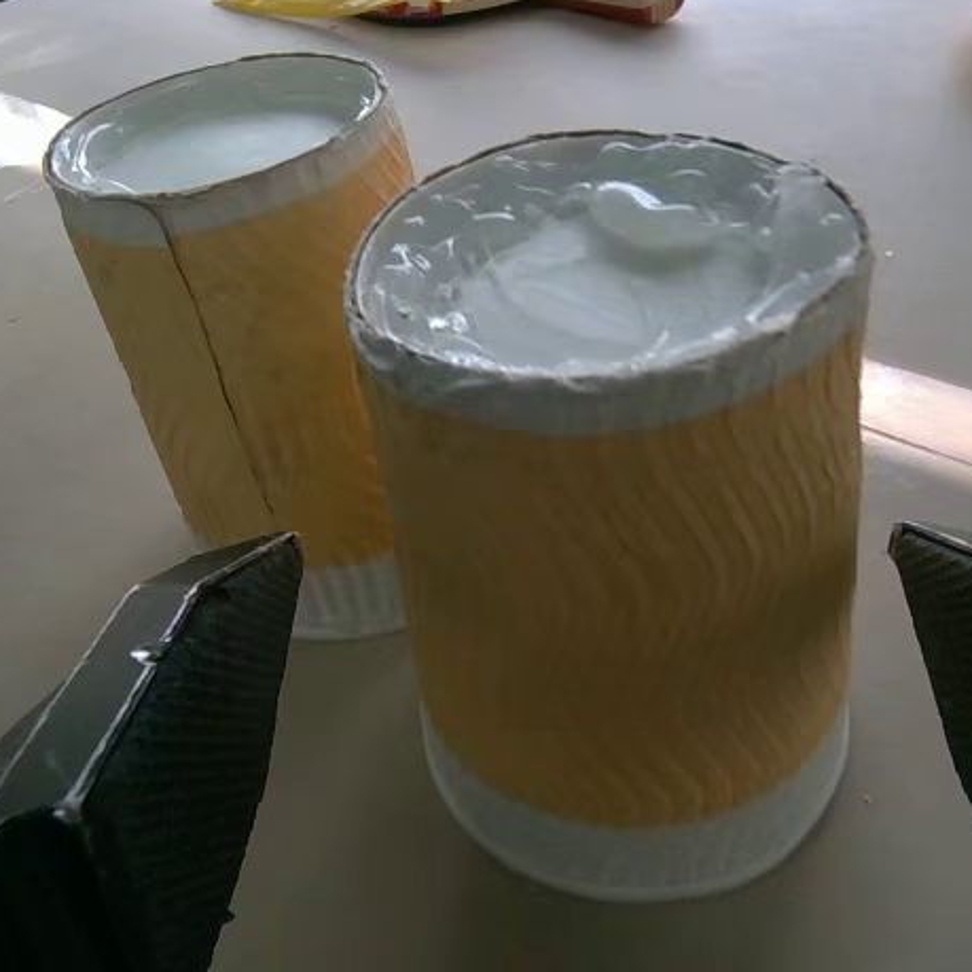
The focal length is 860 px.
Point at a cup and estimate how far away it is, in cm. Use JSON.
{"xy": [606, 325], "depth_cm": 8.2}
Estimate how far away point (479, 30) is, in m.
0.41
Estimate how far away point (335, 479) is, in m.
0.14
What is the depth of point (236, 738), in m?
0.08
